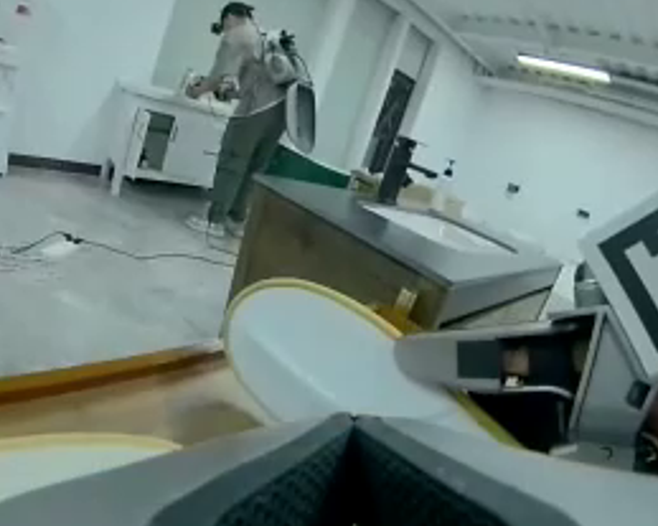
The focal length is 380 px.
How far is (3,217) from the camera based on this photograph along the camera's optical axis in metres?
1.661

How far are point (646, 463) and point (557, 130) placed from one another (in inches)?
208.52

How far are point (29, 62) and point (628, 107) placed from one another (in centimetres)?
583.4

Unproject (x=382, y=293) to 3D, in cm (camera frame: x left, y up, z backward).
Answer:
(-7.8, -4.5, -56.3)

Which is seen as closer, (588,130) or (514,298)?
(514,298)

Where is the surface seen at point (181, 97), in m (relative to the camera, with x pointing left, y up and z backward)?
(1.083, 1.193, -2.564)

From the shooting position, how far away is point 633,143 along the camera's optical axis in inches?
146.02

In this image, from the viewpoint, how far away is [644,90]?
3.365m

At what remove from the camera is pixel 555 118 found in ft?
14.032

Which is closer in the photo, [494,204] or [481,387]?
[481,387]

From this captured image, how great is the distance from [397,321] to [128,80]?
3.049 m

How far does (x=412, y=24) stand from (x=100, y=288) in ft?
14.584

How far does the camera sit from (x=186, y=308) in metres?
1.615

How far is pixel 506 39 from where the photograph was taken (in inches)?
147.77

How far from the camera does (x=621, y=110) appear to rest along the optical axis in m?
3.643

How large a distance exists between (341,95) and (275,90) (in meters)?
2.238

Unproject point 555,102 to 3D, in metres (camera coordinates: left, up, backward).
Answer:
(-2.907, 2.037, -4.244)

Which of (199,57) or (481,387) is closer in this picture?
(481,387)

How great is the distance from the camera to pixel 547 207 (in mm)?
4536

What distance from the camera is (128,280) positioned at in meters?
1.632

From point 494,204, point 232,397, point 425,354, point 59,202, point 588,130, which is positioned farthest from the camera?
point 494,204

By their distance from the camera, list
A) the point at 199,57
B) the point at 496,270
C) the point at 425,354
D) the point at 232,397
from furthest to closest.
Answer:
the point at 199,57, the point at 496,270, the point at 232,397, the point at 425,354

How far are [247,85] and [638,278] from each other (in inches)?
91.20
